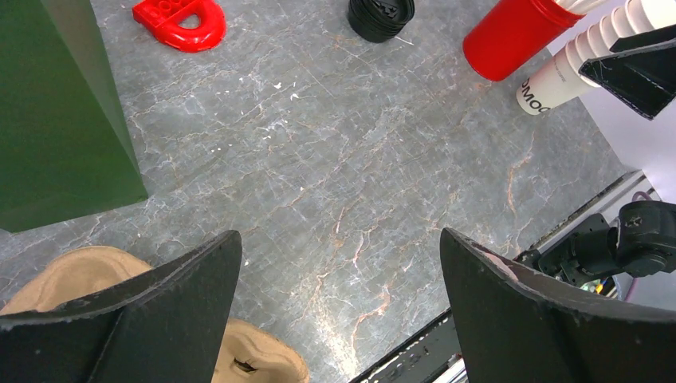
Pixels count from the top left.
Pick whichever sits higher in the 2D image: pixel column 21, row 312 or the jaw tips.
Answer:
the jaw tips
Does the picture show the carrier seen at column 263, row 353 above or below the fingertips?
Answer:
below
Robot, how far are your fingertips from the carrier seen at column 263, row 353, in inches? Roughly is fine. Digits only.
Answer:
7
